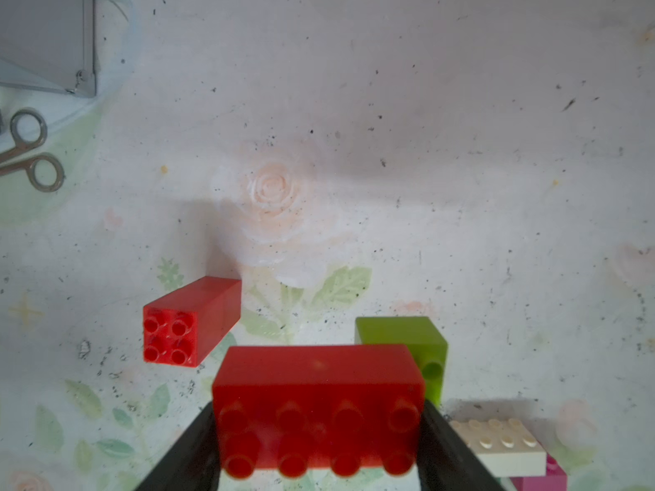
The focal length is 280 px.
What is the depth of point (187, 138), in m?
0.218
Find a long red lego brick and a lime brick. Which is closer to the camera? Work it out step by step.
Long red lego brick: pixel (317, 382), depth: about 8.3 cm
Lime brick: pixel (415, 343), depth: about 10.5 cm
Depths: 8.3 < 10.5
Closer: long red lego brick
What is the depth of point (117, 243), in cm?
23.4
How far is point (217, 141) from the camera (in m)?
0.217
